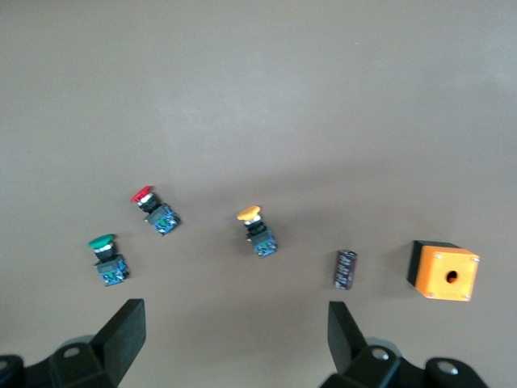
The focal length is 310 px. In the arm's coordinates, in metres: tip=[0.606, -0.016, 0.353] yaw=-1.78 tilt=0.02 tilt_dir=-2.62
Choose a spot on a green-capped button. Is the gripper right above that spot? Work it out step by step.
Green-capped button: pixel (101, 242)
Where the gripper would land: (249, 203)
Gap right in the image ≈ -0.240 m
Gap up in the image ≈ -0.058 m
Image right, in the arm's axes = (cos(yaw), sin(yaw)) = (cos(-1.78), sin(-1.78)) = (-0.208, -0.978)
Image up, in the arm's axes = (-sin(yaw), cos(yaw)) = (0.978, -0.208)
Move = gap right × image right + gap up × image up = -0.240 × (-0.208, -0.978) + (-0.058) × (0.978, -0.208) = (-0.007, 0.247) m
New position = tip + move = (0.606, -0.016) + (-0.007, 0.247) = (0.599, 0.231) m
Distance to move = √((-0.007)² + 0.247²) = 0.247 m
Lined up (within 0.02 m)? 0.247 ≥ 0.02, so no
